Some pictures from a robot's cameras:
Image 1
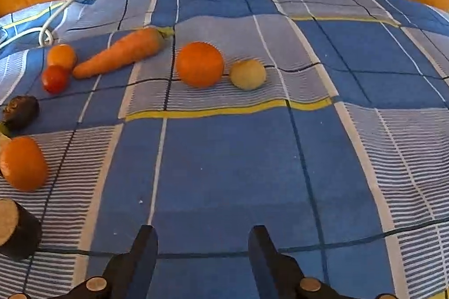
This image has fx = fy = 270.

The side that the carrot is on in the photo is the left.
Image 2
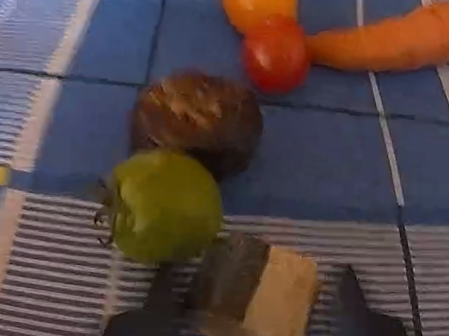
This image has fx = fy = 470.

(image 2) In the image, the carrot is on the right.
